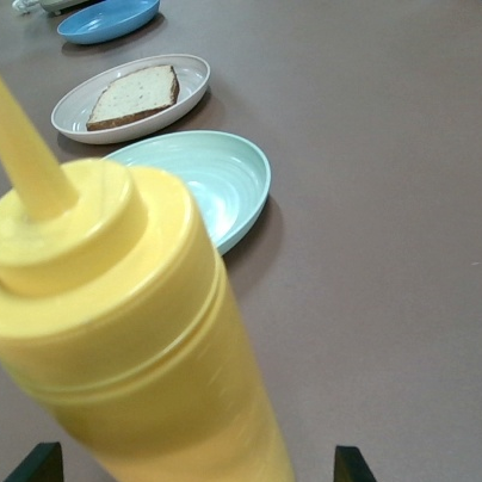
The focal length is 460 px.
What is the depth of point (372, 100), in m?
0.457
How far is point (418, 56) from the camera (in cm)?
50.1
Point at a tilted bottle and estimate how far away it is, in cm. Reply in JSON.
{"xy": [135, 358], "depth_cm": 9.8}
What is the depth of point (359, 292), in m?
0.292
